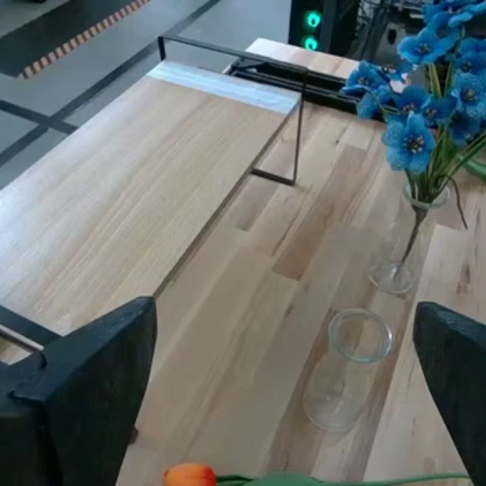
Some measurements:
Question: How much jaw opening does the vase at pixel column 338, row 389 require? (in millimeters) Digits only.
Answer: 56

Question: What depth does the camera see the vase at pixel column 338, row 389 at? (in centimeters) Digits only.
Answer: 44.6

